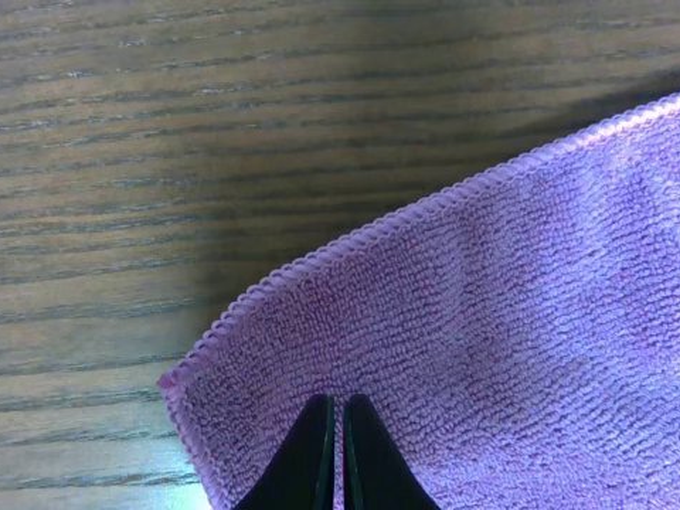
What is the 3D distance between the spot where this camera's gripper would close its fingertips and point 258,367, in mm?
22

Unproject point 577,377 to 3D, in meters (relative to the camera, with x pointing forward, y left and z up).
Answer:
(0.110, -0.056, -0.029)

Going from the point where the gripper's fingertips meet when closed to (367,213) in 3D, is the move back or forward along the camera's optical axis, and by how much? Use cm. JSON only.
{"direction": "forward", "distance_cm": 1.8}

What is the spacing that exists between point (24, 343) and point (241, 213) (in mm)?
63

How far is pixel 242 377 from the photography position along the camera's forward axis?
0.351 feet

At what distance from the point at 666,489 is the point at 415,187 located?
0.311 feet

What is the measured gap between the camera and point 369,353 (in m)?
0.11

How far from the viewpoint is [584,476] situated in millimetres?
110

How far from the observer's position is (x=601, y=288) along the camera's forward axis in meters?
0.11

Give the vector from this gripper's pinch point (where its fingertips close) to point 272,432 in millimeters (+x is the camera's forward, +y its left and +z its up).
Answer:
(12, 14, -8)

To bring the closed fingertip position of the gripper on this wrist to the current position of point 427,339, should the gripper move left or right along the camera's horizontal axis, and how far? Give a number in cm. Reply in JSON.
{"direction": "right", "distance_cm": 2.3}

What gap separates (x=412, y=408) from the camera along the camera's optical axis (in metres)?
0.11

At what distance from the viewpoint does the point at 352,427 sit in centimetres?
7.6

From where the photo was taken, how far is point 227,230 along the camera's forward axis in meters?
0.11

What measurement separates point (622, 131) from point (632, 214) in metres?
0.02

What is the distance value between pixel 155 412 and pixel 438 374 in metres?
0.07

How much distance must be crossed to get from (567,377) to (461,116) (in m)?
0.07

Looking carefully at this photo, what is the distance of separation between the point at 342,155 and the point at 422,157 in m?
0.02

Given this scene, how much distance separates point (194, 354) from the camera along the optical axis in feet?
0.35

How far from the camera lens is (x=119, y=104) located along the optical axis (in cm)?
11.3

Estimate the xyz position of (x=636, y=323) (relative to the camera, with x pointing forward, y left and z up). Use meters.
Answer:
(0.110, -0.071, -0.016)

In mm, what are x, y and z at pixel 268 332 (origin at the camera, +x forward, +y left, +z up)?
(107, 17, -18)
